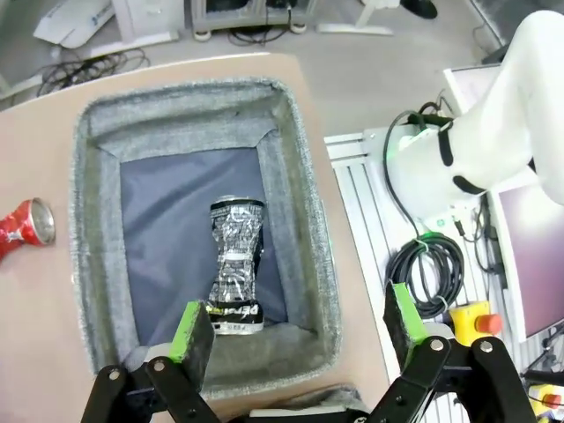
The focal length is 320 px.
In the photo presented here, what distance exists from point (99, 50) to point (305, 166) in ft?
5.171

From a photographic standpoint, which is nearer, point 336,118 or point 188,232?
point 188,232

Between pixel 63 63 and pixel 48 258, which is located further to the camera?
pixel 63 63

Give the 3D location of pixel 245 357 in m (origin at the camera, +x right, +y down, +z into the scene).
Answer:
(-0.038, 0.146, 0.308)

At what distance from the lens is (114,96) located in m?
0.272

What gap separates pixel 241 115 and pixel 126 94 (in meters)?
0.129

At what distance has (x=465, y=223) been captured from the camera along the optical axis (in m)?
0.550

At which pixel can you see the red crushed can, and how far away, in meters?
(22, 230), 0.254 meters

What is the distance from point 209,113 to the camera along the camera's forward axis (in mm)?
329

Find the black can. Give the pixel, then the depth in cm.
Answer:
(236,277), 29.3 cm

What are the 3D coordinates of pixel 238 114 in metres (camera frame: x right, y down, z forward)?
(-0.049, -0.114, 0.343)

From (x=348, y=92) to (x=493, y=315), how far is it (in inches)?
50.57

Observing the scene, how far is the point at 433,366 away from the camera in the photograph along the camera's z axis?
82 mm

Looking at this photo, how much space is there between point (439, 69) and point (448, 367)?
2044 mm

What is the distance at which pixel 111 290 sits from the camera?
0.295m

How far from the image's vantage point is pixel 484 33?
1.874 meters

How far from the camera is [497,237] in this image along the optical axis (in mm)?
563

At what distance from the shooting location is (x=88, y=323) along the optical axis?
9.04 inches

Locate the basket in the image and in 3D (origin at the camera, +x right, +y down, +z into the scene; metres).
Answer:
(301, 166), at (0.019, -0.046, 0.298)

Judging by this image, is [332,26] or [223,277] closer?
[223,277]
